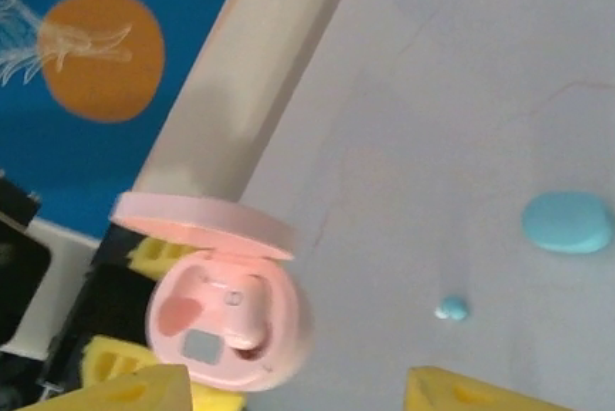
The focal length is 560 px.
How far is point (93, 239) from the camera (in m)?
0.750
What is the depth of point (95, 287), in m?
0.227
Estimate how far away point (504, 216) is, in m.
0.445
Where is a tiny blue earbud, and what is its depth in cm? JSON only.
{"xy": [453, 310], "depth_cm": 43.6}
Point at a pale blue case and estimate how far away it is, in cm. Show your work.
Pixel: (568, 222)
Opposite edges: (568, 192), (568, 253)
Size in pixels = 253 − 192 = 61 px
Real size ≈ 4.2 cm
Depth = focal length × real size / size in pixels = 560 × 4.2 / 61 = 38.6 cm
